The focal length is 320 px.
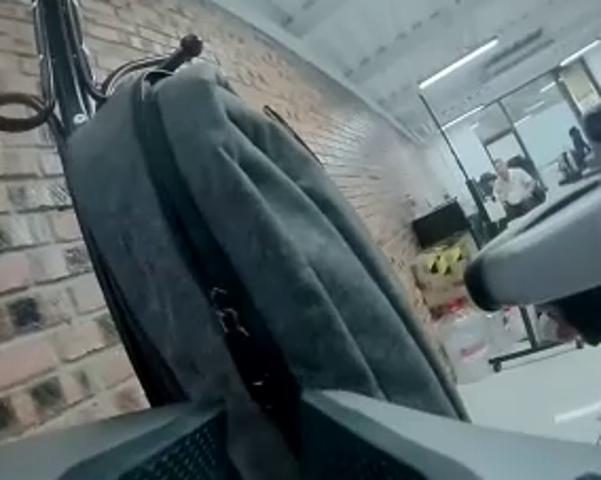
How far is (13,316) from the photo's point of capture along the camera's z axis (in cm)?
31.7

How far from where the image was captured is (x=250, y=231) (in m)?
0.115

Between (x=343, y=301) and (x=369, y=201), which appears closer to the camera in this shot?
(x=343, y=301)

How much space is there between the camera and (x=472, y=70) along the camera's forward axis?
3909mm

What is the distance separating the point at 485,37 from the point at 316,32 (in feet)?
9.017

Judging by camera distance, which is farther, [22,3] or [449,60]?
[449,60]

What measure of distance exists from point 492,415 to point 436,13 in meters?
3.805

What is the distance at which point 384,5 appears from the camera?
2.577 m

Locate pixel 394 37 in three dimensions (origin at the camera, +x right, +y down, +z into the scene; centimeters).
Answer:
(108.3, -223.1, 318.4)

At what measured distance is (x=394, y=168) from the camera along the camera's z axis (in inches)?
126.51

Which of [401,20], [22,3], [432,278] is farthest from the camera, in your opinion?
[401,20]

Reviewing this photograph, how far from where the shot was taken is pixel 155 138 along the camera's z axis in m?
0.116

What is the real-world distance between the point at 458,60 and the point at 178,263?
188.30 inches

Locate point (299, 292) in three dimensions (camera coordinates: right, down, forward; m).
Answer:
(0.000, 0.018, 0.107)

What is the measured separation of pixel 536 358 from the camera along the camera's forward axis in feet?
5.777

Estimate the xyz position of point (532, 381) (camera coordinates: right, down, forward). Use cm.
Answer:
(135.1, 79.6, 157.5)

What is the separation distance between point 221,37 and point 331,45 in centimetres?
204.5

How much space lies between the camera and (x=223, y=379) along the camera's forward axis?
0.334 feet

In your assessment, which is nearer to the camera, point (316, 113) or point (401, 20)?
point (316, 113)

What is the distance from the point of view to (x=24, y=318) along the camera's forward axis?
32.8 centimetres

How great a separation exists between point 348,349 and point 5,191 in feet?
1.747

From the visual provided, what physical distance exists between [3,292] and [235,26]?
5.181ft

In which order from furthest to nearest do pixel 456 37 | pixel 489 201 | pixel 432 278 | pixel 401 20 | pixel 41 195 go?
pixel 456 37
pixel 401 20
pixel 432 278
pixel 489 201
pixel 41 195
